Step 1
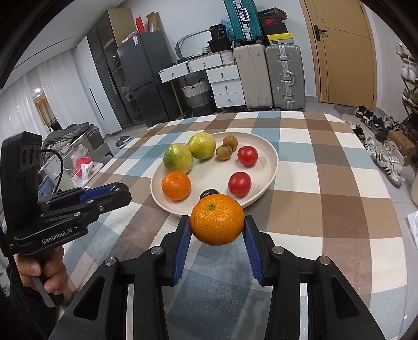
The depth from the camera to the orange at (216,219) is 10.7 centimetres.
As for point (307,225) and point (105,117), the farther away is point (105,117).
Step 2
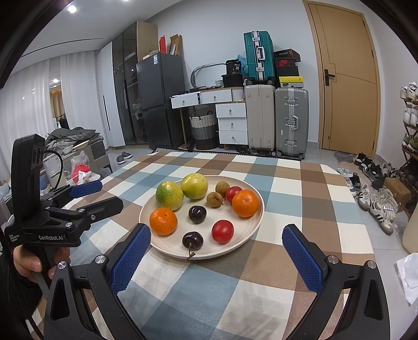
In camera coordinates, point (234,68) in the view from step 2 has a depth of 137.0 centimetres.
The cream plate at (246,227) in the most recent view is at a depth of 22.3 centimetres.
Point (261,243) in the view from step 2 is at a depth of 19.9 centimetres.
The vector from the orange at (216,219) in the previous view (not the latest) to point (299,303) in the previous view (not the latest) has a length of 7.5 centimetres.
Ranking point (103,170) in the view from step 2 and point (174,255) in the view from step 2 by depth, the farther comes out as point (103,170) in the view from step 2.
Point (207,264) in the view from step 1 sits 15.1 centimetres from the camera.
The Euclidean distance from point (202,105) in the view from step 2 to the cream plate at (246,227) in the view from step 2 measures 222.6 centimetres.
